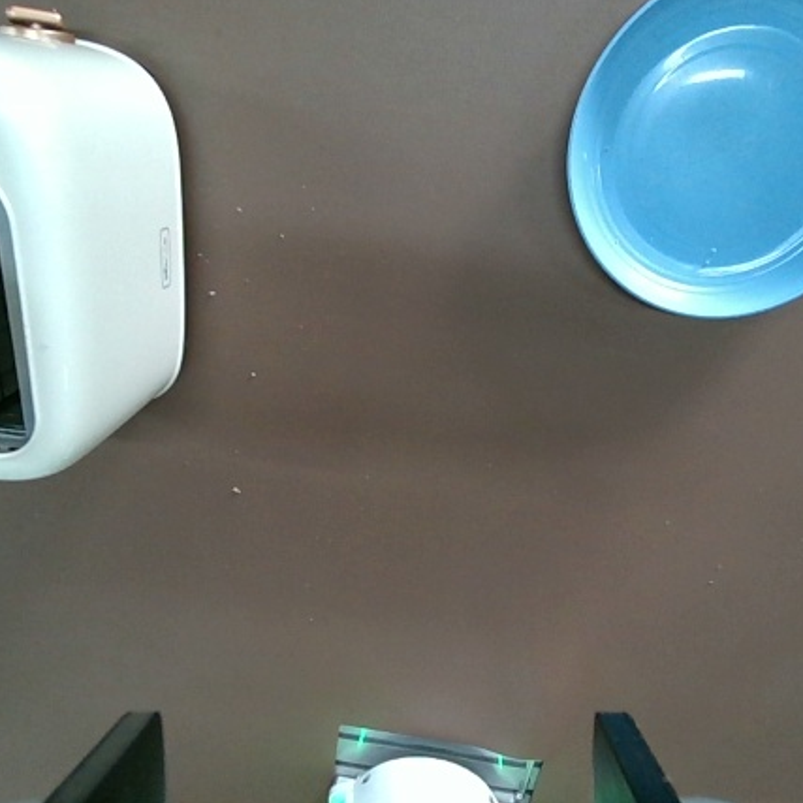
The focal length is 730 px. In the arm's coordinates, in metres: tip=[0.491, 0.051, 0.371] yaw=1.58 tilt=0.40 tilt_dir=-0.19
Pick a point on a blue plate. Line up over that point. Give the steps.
Blue plate: pixel (745, 125)
Spot straight below the gripper: (457, 288)
Error right in the image ~ 0.176 m
Error up in the image ~ 0.102 m
Image right, in the arm's axes = (cos(yaw), sin(yaw)) = (cos(1.58), sin(1.58)) = (-0.009, 1.000)
Image up, in the arm's axes = (-sin(yaw), cos(yaw)) = (-1.000, -0.009)
Move = error right * image right + error up * image up = 0.176 * (-0.009, 1.000) + 0.102 * (-1.000, -0.009) = (-0.104, 0.175) m
New position = tip + move = (0.491, 0.051) + (-0.104, 0.175) = (0.387, 0.226) m
Distance to move = sqrt((-0.104)**2 + 0.175**2) = 0.204 m
Already lined up (within 0.02 m)? 0.204 >= 0.02, so no
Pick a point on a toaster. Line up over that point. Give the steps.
Toaster: pixel (21, 138)
Spot straight below the gripper: (457, 288)
Error right in the image ~ -0.188 m
Error up in the image ~ 0.110 m
Image right, in the arm's axes = (cos(yaw), sin(yaw)) = (cos(1.58), sin(1.58)) = (-0.009, 1.000)
Image up, in the arm's axes = (-sin(yaw), cos(yaw)) = (-1.000, -0.009)
Move = error right * image right + error up * image up = -0.188 * (-0.009, 1.000) + 0.110 * (-1.000, -0.009) = (-0.108, -0.189) m
New position = tip + move = (0.491, 0.051) + (-0.108, -0.189) = (0.383, -0.138) m
Distance to move = sqrt((-0.108)**2 + (-0.189)**2) = 0.218 m
Already lined up (within 0.02 m)? 0.218 >= 0.02, so no
